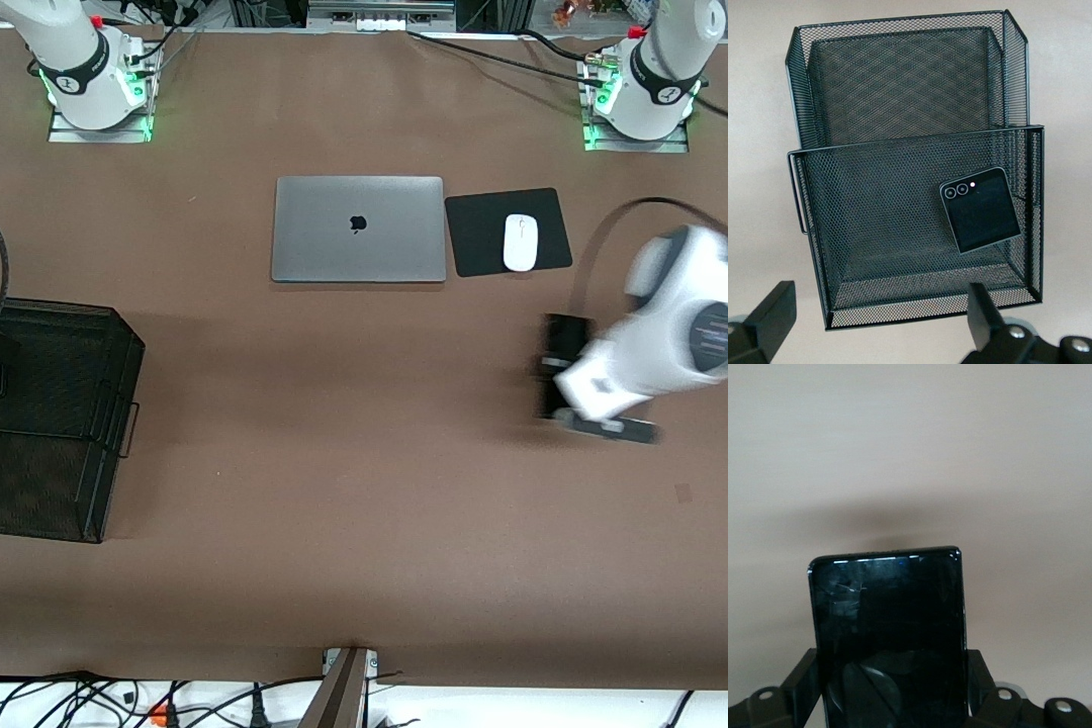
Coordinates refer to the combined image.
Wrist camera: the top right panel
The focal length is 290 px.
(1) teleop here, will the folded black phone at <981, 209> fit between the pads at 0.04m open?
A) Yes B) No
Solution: B
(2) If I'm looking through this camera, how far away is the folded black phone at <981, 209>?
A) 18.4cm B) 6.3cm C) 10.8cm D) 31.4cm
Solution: D
